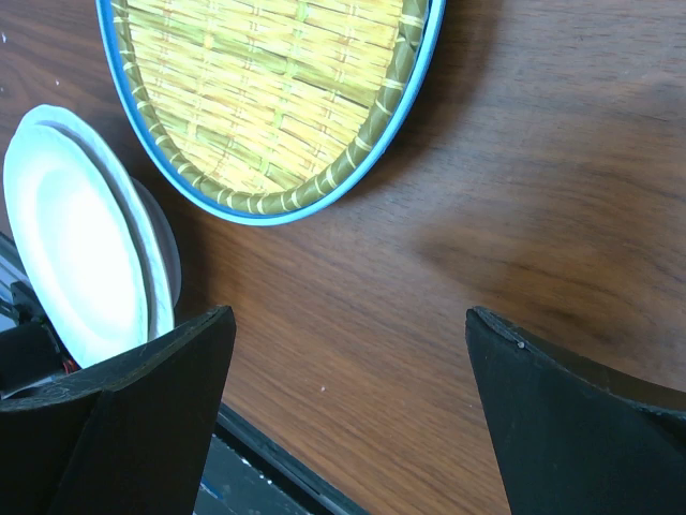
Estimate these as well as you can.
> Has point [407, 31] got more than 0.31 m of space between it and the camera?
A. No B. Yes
A
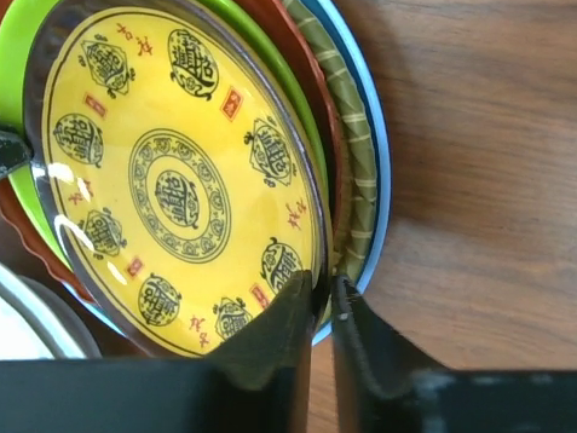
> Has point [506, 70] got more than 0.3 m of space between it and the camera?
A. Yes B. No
B
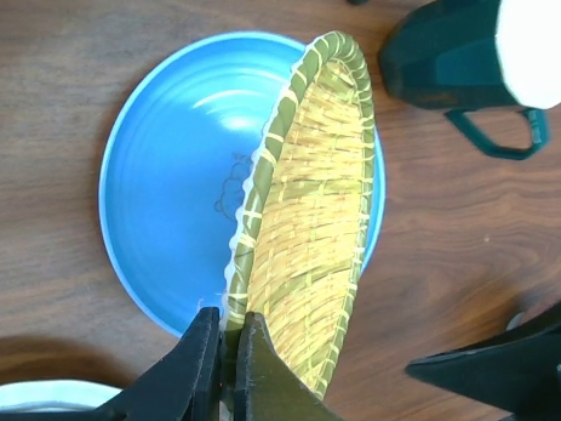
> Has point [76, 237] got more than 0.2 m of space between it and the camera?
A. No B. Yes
B
